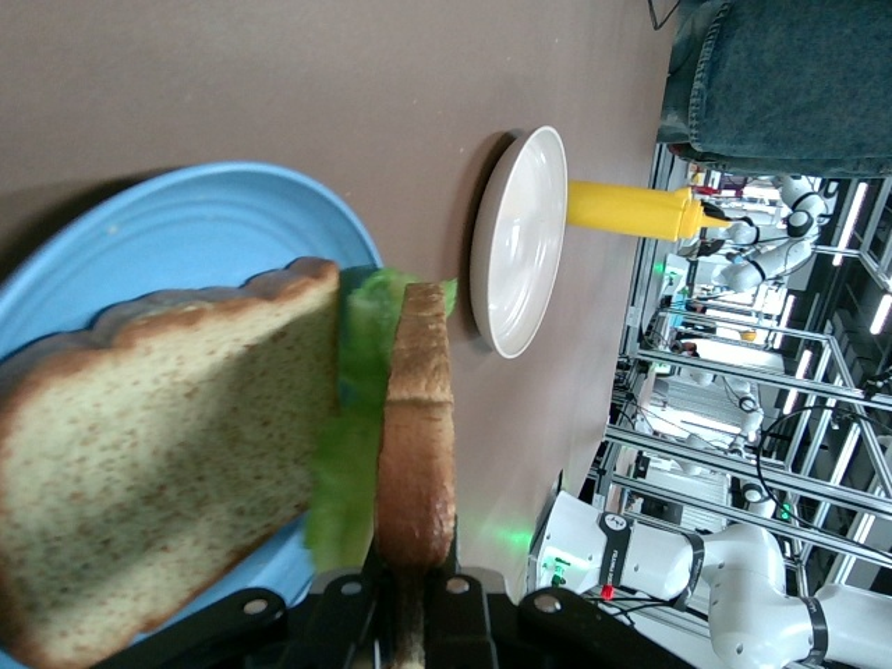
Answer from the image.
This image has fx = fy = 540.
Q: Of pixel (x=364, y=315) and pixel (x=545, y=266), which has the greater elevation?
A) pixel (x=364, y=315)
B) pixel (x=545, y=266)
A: A)
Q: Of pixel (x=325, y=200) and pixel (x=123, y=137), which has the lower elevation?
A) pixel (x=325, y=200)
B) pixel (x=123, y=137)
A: B)
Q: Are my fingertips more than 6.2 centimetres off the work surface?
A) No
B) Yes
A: B)
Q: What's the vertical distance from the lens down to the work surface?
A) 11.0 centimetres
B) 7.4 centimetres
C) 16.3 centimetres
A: C)
